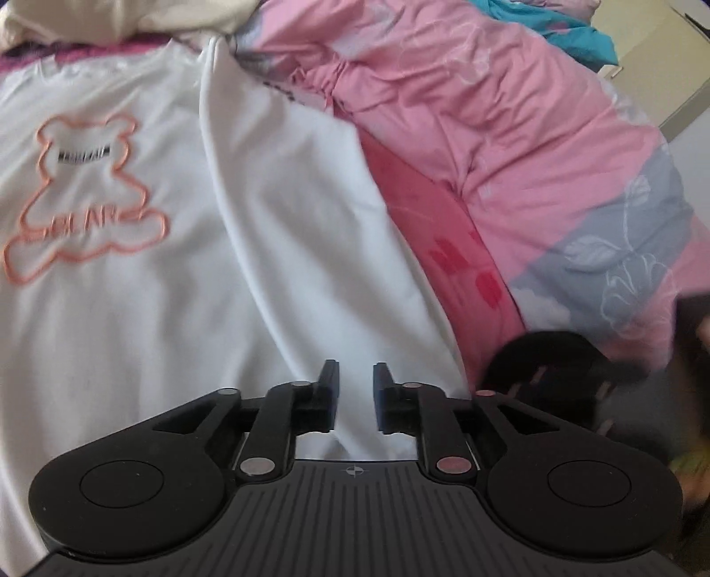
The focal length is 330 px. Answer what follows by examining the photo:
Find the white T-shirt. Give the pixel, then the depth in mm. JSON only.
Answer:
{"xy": [186, 275], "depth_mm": 196}

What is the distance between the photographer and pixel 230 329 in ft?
0.643

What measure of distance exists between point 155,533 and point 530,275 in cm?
41.2

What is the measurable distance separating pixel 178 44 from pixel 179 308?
14.33 inches

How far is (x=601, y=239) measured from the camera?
28.9 cm

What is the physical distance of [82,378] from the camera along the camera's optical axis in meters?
0.133

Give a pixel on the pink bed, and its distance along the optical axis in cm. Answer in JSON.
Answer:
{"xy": [510, 132], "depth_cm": 32.5}

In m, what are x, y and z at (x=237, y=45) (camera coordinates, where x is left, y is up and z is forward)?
(0.163, 0.333, 0.335)

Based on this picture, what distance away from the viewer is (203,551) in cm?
3.7

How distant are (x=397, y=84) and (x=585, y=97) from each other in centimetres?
23.2

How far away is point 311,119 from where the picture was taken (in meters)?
0.294

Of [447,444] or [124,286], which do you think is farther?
[124,286]

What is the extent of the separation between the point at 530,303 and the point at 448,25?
0.338 meters

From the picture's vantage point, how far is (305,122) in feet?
0.947

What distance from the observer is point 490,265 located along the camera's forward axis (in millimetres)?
385

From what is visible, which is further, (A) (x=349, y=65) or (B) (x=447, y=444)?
(A) (x=349, y=65)

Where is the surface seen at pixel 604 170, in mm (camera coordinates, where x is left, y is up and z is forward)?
(-283, 140, 284)

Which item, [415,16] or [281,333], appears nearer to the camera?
[281,333]

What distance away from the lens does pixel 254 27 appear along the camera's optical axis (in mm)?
315
